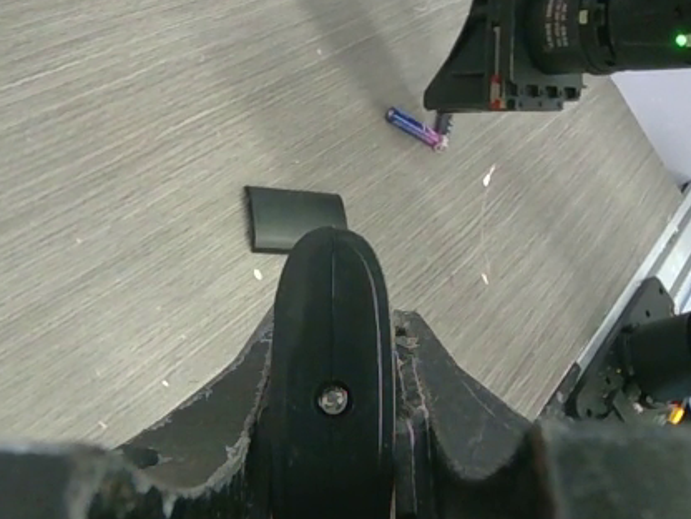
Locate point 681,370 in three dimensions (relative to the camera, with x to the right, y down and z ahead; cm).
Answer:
(24.9, 8.1, 52.6)

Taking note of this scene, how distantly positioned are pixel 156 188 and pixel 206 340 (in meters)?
0.08

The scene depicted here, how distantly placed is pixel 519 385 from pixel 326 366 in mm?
437

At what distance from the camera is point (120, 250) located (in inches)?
13.78

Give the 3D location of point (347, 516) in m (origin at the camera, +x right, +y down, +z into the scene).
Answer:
(0.000, 0.029, 0.083)

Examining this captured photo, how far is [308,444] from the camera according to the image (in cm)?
7.9

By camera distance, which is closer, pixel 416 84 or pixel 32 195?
pixel 32 195

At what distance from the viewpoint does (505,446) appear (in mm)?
75

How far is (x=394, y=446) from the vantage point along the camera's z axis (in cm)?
7.9

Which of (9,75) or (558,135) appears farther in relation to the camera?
(558,135)

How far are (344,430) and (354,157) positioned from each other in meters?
0.40

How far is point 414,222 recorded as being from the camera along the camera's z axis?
48.4 centimetres

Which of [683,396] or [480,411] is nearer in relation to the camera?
[480,411]

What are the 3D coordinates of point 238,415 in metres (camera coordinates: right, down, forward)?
(-0.013, 0.019, 0.088)

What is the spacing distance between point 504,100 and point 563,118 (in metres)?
0.25

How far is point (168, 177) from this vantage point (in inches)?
14.91

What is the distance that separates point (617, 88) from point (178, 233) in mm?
548

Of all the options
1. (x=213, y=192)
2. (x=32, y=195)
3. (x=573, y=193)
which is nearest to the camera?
(x=32, y=195)

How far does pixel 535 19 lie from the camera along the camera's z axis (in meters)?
0.41

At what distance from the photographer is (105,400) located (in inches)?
12.75

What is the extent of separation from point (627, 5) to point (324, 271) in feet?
1.12

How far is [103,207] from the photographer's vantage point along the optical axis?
35.2 cm

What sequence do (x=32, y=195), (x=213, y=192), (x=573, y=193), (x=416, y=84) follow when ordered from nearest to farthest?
(x=32, y=195)
(x=213, y=192)
(x=416, y=84)
(x=573, y=193)
